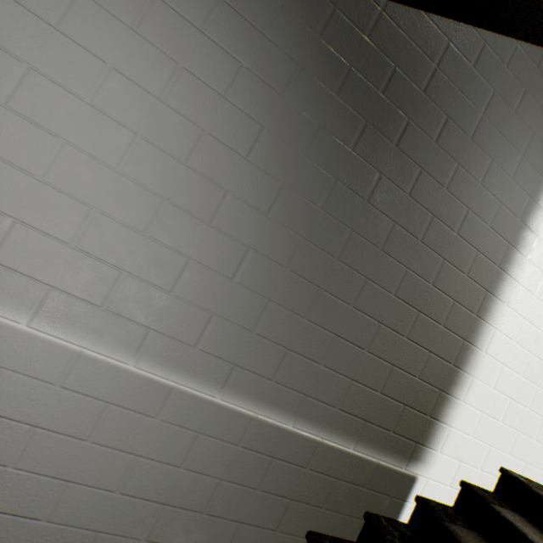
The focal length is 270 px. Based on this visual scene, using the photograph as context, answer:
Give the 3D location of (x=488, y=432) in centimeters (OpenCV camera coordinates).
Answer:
(140, 104, 175)

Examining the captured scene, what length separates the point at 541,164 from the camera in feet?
5.65

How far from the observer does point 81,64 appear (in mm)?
992

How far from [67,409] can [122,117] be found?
3.77 ft

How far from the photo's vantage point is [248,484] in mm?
1297

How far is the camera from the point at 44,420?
1036 mm

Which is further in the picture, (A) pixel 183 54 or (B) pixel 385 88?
(B) pixel 385 88

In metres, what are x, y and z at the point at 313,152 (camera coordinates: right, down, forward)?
(0.20, -0.56, 1.27)

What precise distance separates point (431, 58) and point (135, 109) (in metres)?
1.50

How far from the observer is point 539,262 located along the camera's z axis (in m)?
1.78

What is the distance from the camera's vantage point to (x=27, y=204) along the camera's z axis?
0.98 meters

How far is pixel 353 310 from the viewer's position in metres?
1.40

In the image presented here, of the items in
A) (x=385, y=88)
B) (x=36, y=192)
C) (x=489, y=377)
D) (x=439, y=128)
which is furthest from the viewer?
(x=489, y=377)

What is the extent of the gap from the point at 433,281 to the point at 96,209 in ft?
5.55

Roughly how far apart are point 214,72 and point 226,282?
0.87 metres

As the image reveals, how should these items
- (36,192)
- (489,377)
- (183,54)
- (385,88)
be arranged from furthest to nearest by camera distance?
(489,377), (385,88), (183,54), (36,192)

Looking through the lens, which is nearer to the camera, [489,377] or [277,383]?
[277,383]

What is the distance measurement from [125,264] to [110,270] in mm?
59

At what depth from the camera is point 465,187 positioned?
156 centimetres

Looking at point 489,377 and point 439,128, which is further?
point 489,377

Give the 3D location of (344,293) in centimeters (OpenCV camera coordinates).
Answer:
(37, 11, 138)

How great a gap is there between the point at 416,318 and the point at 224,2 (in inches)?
68.7

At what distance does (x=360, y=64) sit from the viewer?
4.31ft
